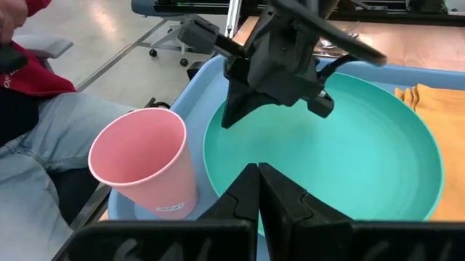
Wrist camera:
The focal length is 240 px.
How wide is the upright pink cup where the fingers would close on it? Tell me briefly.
For the upright pink cup, the width is 98 mm.
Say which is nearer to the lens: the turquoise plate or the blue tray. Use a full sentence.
For the turquoise plate versus the blue tray, closer to the camera is the turquoise plate.
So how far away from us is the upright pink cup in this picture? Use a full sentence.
Along the camera's viewing axis, the upright pink cup is 239 mm out.
